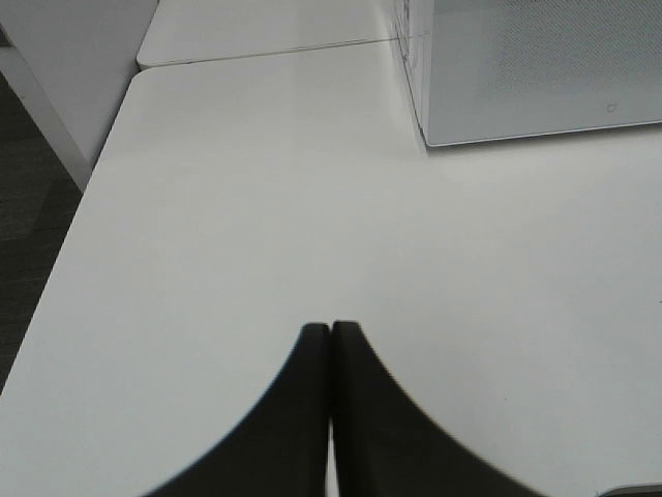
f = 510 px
- From this vantage point, how far off is pixel [307, 468]? Use cm.
- 6.4 cm
- Tell me the distance between the camera and pixel [522, 87]. Use cm.
- 48.4 cm
- How far into the scene is pixel [404, 50], counting from the camera? Use cm.
- 64.2 cm
- Give me the depth of pixel [660, 229]. Use cm.
- 44.5 cm
